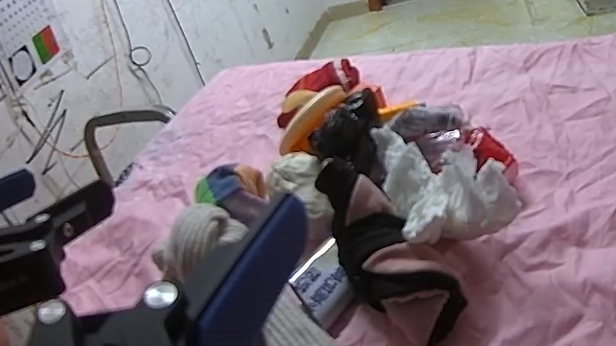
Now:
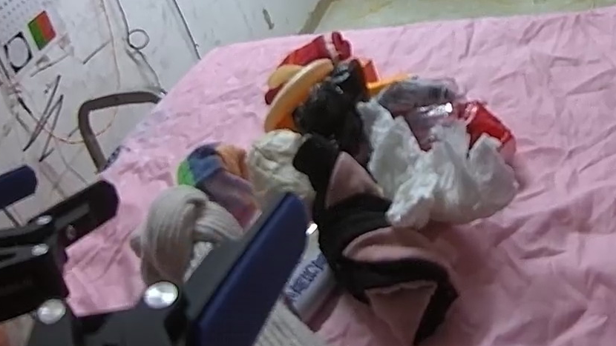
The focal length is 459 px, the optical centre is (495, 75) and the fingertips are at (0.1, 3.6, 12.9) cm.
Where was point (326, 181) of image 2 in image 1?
[346, 201]
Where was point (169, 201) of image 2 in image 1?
[193, 218]
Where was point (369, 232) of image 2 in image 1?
[387, 247]
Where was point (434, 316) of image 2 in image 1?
[445, 323]
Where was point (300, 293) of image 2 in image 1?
[320, 303]
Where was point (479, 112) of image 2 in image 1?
[484, 138]
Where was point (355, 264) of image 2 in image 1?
[373, 275]
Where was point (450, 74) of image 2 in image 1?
[455, 100]
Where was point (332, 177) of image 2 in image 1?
[351, 198]
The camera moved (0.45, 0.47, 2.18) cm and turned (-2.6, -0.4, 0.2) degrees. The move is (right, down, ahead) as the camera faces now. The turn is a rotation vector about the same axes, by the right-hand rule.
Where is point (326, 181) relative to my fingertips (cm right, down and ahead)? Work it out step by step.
Same point in image 1: (346, 201)
Lens distortion: large, but it mostly cancels out here
With the camera's turn undone = (346, 201) rotated by (2.6, 0.4, -0.2) degrees = (352, 179)
Parallax in x = 352 - 326 = 26 px
Pixels from centre = 352 - 495 = -143 px
Depth = (focal length * move right - pixels from centre * move ahead) / parallax = (459 * 0.45 - (-143) * 2.18) / 26 = (206.55 - (-311.74)) / 26 = 518.29 / 26 = 19.9 cm
Right of the camera ~ -7.9 cm
Down from the camera ~ 4.9 cm
Offset = (right, down, depth) - fingertips = (-7.9, 4.9, 19.9) - (0.1, 3.6, 12.9) = (-8.0, 1.3, 7.0) cm
Would the fingertips close on that exact spot? no
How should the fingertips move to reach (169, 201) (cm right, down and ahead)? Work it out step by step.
Same point in image 1: (193, 218)
Lens distortion: too large to triangulate
Depth ~ 18.8 cm
Right of the camera ~ -17.1 cm
Down from the camera ~ 6.6 cm
Offset = (right, down, depth) - fingertips = (-17.1, 6.6, 18.8) - (0.1, 3.6, 12.9) = (-17.2, 3.0, 5.9) cm
Would the fingertips close on that exact spot? no
